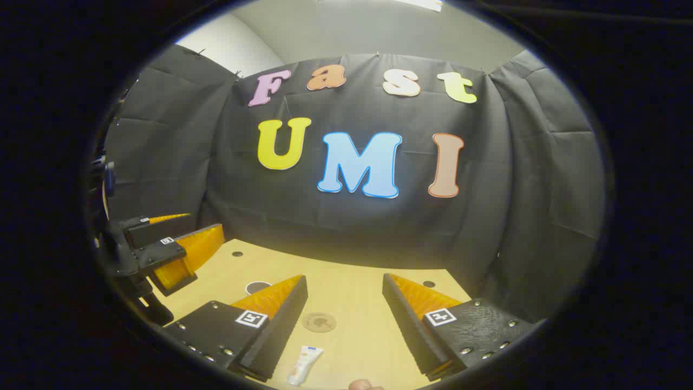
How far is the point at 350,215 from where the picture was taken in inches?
27.32

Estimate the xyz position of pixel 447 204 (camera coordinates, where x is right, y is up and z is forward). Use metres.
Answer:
(0.411, -0.024, 0.629)

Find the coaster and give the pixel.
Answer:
[319, 322]

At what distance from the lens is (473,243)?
0.613 metres

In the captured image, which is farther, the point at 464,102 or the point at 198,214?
the point at 198,214

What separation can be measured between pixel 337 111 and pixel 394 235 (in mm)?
658

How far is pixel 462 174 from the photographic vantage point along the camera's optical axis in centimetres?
61.0

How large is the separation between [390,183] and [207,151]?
1057 millimetres

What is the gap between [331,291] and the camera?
53.0 centimetres

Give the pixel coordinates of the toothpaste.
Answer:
(304, 365)

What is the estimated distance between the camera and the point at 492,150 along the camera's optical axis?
0.573 metres

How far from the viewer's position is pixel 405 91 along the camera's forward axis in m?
0.626

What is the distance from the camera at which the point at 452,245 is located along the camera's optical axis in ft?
2.066

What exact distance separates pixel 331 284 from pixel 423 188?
21.67 inches

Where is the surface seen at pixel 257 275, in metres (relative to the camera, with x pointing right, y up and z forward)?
(-0.348, -0.337, 0.547)

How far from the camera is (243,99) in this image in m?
0.762

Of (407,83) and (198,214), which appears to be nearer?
(407,83)

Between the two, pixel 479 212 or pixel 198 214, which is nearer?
pixel 479 212

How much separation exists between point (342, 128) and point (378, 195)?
1.172 feet
